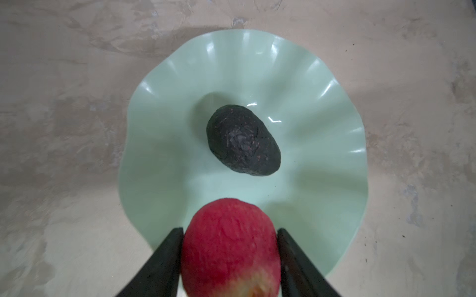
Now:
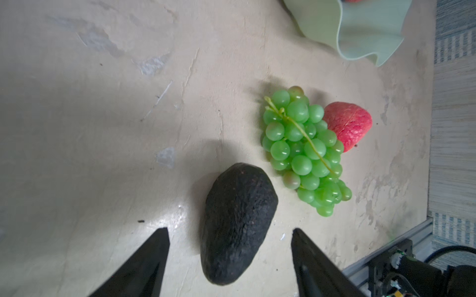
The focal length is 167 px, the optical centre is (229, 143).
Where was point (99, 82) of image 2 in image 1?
out of view
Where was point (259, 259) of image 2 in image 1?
out of view
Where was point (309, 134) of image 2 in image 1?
out of view
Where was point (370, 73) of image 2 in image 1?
[368, 175]
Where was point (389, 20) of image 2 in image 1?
[347, 161]
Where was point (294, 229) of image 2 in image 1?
on the gripper
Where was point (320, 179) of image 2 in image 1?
out of view
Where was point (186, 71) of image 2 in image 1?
out of view
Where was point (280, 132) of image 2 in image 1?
out of view
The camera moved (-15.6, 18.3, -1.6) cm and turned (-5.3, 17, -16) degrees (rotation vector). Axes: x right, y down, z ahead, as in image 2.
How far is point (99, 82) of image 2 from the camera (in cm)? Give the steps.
In image 1: out of view, so can't triangulate
Depth by eye ≈ 11.9 cm
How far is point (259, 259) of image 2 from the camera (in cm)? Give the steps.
In image 1: out of view, so can't triangulate
Depth by eye ≈ 19.1 cm
